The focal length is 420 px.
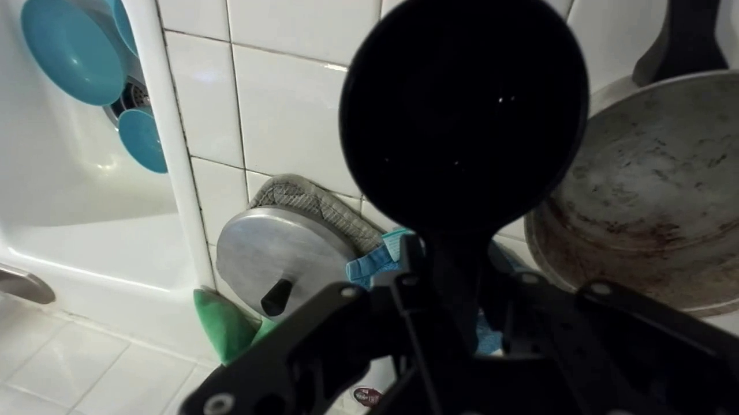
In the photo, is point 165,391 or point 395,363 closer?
point 395,363

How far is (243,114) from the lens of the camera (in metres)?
0.35

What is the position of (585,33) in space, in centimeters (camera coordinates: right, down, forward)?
(12.3, -10.3, 24.5)

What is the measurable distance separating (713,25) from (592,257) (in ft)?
0.55

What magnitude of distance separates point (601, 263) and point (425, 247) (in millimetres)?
225

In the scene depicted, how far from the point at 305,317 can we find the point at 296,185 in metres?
0.26

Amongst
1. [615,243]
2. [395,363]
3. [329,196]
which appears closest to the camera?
[395,363]

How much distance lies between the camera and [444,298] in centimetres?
13.6

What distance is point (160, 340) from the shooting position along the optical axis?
623 mm

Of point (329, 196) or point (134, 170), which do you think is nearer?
point (329, 196)

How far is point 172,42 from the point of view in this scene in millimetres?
325

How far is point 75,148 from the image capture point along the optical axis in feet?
2.29

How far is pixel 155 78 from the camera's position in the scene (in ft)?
1.14

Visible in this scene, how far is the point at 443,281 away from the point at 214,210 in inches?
13.54

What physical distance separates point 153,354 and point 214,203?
35.5cm

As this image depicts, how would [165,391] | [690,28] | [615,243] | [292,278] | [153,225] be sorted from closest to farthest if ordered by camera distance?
[690,28], [615,243], [292,278], [165,391], [153,225]

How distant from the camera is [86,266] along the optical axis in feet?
1.98

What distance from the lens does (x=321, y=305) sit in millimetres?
114

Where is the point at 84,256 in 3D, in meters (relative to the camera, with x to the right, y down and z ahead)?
(-0.422, 0.067, 0.619)

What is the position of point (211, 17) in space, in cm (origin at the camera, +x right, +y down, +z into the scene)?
(-11.6, -13.9, 30.3)

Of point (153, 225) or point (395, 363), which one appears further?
point (153, 225)

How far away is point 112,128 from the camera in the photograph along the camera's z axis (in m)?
0.65

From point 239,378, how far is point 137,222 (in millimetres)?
663
